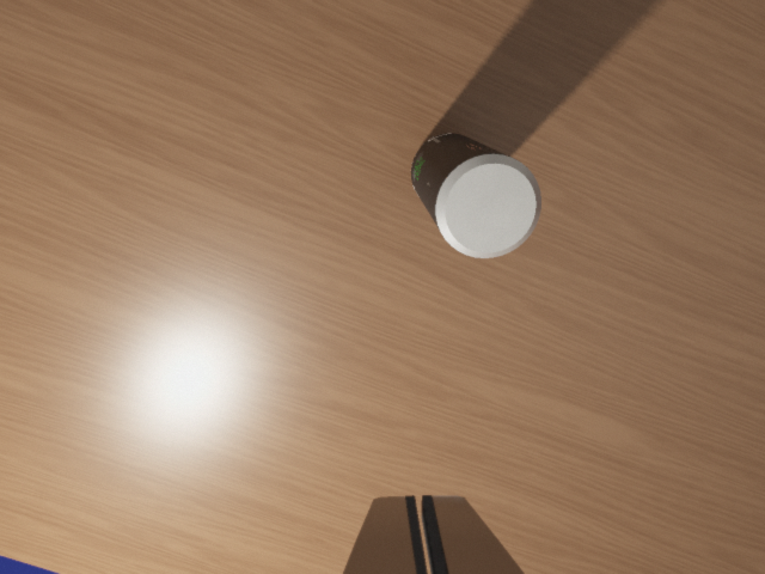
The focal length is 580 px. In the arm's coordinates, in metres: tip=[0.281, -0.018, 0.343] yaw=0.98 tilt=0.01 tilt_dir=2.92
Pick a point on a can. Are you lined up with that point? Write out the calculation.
Can: at (476, 195)
Going straight down, the gripper lands at: (364, 178)
Gap right in the picture: about 0.052 m
Gap up in the picture: about 0.012 m (measured in the arm's xy plane; from this camera angle, the point appears below the landing spot)
Picture right, in the arm's axes = (cos(yaw), sin(yaw)) = (cos(0.98), sin(0.98)) = (0.557, 0.830)
Picture up, in the arm's axes = (-sin(yaw), cos(yaw)) = (-0.830, 0.557)
Move = gap right * picture right + gap up * picture up = 0.052 * (0.557, 0.830) + 0.012 * (-0.830, 0.557) = (0.019, 0.050) m
Target = tip + move = (0.281, -0.018) + (0.019, 0.050) = (0.300, 0.032) m
Distance to move = sqrt(0.019^2 + 0.050^2) = 0.053 m
Lined up (within 0.02 m)? 0.053 >= 0.02, so no
